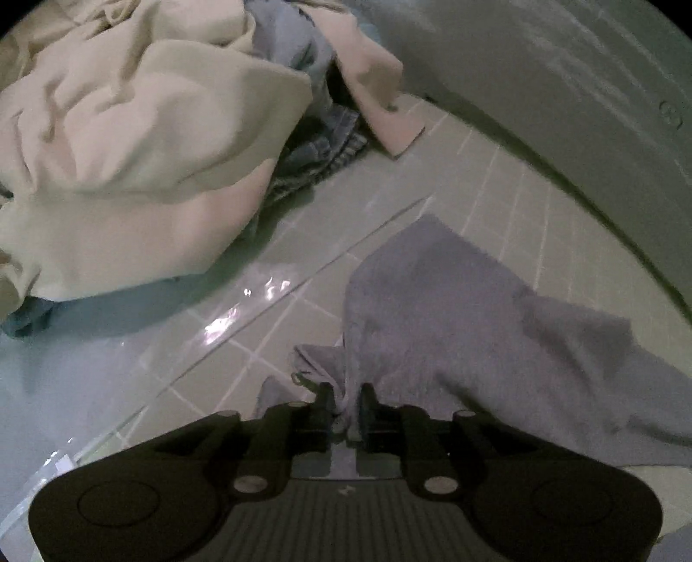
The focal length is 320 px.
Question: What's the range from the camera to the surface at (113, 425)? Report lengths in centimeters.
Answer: 14.7

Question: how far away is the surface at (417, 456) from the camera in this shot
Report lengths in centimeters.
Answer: 6.8

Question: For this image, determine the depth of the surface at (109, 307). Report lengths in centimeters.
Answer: 17.9

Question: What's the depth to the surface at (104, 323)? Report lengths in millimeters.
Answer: 173

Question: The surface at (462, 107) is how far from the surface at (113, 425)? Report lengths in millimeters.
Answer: 476

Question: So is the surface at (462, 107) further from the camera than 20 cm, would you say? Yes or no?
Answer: Yes.

